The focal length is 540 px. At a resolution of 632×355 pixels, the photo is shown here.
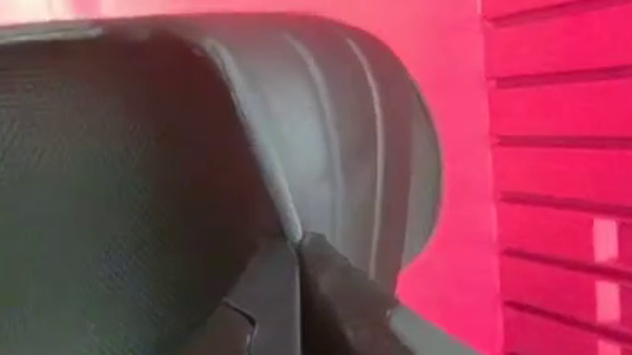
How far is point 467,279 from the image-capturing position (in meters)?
0.330

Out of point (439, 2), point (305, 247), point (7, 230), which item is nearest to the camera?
point (305, 247)

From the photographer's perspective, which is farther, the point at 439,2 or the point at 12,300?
the point at 439,2

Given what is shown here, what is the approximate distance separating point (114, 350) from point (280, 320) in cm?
8.8

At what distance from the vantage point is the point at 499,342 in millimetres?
350

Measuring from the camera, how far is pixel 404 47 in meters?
0.283

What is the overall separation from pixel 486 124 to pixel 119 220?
0.243 m

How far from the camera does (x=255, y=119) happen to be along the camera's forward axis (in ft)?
0.361

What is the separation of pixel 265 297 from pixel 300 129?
0.055 meters

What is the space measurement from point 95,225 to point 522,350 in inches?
11.25

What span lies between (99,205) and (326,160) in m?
0.060

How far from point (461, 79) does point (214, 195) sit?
0.213 m

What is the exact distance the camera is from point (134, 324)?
0.138 metres

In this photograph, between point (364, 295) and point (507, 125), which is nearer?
point (364, 295)

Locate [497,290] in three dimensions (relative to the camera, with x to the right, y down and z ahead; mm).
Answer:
(107, 68, 345)

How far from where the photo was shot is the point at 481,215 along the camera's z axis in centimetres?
33.2

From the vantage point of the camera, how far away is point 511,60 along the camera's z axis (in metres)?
0.307

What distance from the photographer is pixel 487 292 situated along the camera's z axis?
341 mm

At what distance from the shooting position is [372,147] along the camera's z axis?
15.7 cm

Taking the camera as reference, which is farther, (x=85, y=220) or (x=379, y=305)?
(x=85, y=220)

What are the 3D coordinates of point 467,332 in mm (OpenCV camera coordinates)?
(88, 92, 336)

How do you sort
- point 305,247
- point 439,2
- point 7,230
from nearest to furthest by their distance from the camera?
point 305,247 < point 7,230 < point 439,2

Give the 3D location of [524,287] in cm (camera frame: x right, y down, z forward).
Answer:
(11.8, 6.4, 33.2)
